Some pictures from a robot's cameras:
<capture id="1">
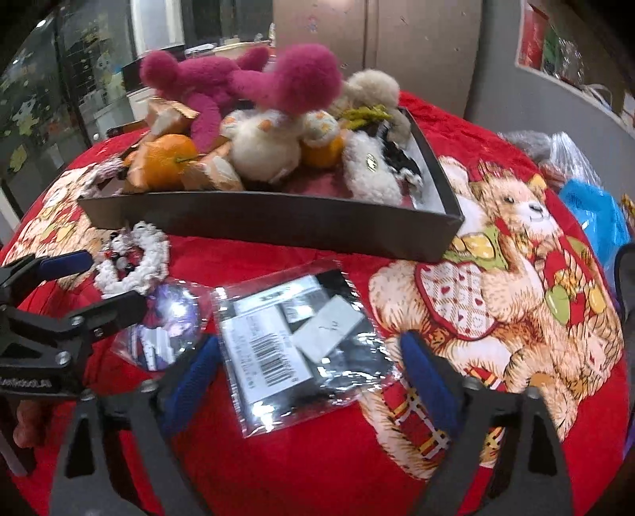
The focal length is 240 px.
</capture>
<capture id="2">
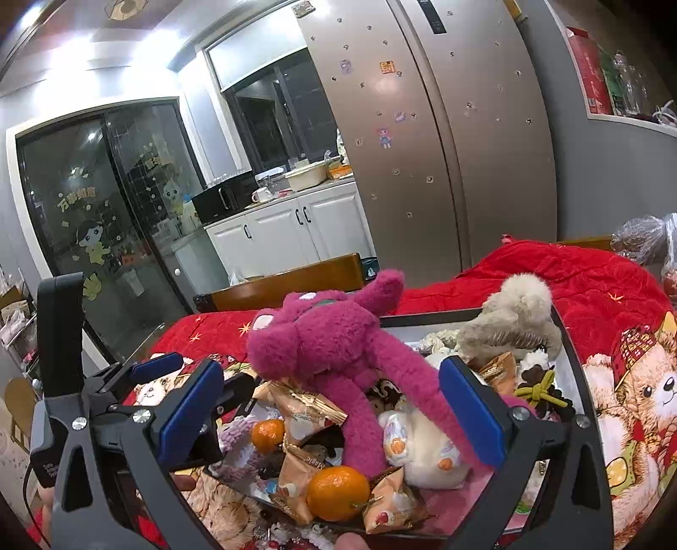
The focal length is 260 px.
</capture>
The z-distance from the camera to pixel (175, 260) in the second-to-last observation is 14.5 centimetres.
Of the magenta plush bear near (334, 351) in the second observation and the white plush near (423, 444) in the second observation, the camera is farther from the magenta plush bear.
